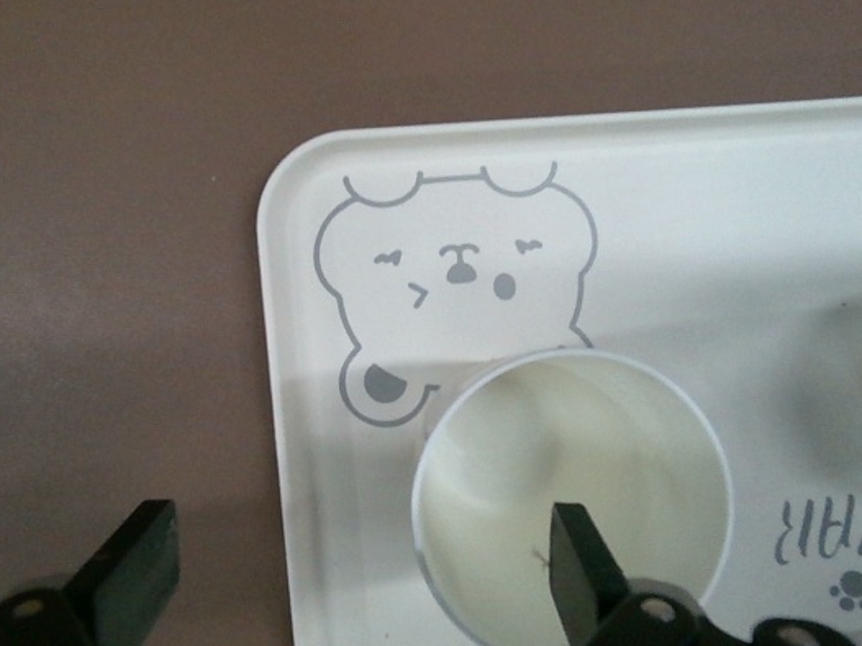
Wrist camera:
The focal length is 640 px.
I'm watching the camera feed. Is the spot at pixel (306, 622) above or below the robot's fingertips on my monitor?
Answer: The spot at pixel (306, 622) appears below the robot's fingertips in the camera image.
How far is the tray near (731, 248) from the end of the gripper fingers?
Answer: I estimate 17.4 centimeters.
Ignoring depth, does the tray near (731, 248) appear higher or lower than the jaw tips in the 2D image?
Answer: The tray near (731, 248) is higher in the 2D image.
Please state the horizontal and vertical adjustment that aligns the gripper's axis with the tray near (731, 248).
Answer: Go 13.4 centimeters to the right and 7.4 centimeters up.
